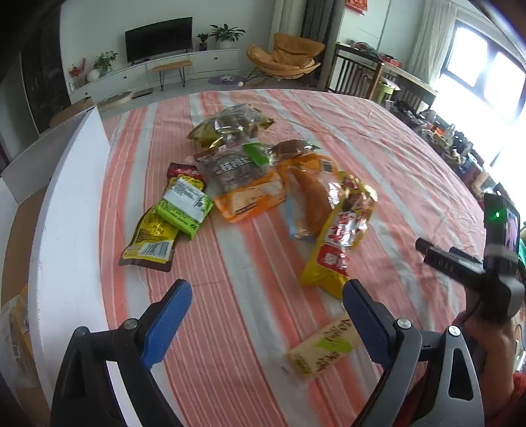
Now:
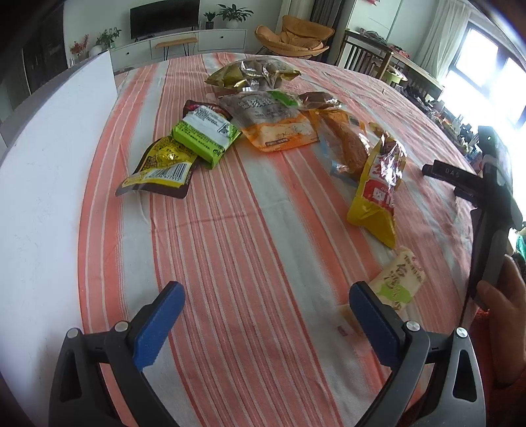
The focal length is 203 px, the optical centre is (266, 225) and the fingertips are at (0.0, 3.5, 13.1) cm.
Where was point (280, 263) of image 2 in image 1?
[243, 318]
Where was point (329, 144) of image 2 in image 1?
[296, 203]
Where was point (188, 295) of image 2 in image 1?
[177, 339]
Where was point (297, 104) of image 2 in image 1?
[269, 161]
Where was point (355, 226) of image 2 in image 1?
[310, 285]
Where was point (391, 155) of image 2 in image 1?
[352, 212]
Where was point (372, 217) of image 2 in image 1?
[323, 279]
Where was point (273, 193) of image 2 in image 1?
[239, 261]
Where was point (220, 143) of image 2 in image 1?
[196, 217]
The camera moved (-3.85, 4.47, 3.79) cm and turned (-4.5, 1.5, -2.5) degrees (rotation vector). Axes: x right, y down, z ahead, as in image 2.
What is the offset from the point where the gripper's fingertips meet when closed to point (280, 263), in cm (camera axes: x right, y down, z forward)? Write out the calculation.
In image 1: (243, 318)
Lens distortion: too large to triangulate
Depth ~ 13.5 cm
Right of the camera = (x - centre x) * depth / focal length = (280 - 266) * 13.5 / 203 = 0.9 cm
Down from the camera = (y - centre y) * depth / focal length = (263 - 225) * 13.5 / 203 = 2.5 cm
From the fingertips = (right, down, depth) - fingertips = (0.9, 2.5, 13.5) - (0.0, 3.5, 13.1) = (0.9, -1.0, 0.4) cm
Is that point where the fingertips would close? maybe
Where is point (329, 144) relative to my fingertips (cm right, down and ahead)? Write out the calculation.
In image 1: (296, 203)
Lens distortion: too large to triangulate
Depth ~ 20.0 cm
Right of the camera ~ 6.9 cm
Down from the camera ~ -8.9 cm
From the fingertips = (right, down, depth) - fingertips = (6.9, -8.9, 20.0) - (0.0, 3.5, 13.1) = (6.9, -12.4, 6.9) cm
Is that point where the fingertips would close? no
